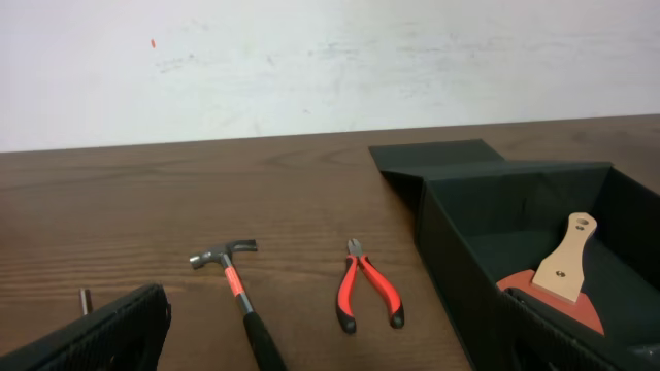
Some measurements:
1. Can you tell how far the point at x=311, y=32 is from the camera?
522 mm
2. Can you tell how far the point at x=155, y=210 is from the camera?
423 mm
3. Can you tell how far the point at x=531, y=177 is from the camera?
328 mm
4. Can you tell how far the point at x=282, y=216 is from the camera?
406 mm
